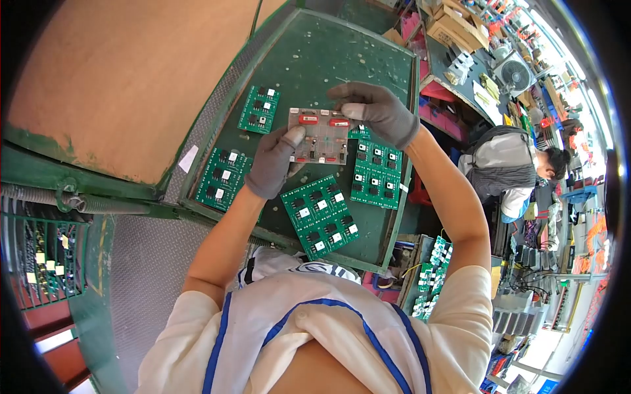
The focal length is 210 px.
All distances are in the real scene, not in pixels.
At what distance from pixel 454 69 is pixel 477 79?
0.291 m

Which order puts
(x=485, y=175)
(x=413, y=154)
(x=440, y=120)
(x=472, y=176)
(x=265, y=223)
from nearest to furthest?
(x=413, y=154) → (x=265, y=223) → (x=485, y=175) → (x=472, y=176) → (x=440, y=120)

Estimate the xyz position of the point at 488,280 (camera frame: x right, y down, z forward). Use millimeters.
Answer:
(250, 119, 181)

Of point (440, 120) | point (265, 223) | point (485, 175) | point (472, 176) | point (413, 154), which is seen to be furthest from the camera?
point (440, 120)

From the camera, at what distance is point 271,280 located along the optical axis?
0.927 feet

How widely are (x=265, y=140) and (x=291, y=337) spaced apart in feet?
0.848

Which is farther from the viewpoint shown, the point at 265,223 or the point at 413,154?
the point at 265,223

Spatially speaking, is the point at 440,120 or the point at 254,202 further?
the point at 440,120

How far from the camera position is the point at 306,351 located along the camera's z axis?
173mm

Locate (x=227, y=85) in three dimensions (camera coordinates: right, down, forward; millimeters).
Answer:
(-212, -284, 444)

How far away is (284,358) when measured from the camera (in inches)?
5.83

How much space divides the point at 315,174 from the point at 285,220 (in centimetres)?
13.1

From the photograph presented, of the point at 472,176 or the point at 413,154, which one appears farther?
the point at 472,176

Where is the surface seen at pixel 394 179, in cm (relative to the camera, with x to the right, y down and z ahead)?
(22.3, -4.0, 49.7)

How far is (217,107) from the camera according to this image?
433 mm

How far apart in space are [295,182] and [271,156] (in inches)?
8.91

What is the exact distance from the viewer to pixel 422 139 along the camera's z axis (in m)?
0.258

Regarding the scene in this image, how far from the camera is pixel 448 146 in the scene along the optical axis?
137.9cm

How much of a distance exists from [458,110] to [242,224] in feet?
5.763

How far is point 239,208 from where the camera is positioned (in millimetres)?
299

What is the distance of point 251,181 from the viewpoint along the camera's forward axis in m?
0.294

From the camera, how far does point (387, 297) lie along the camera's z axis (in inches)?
39.42

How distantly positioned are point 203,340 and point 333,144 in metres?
0.311
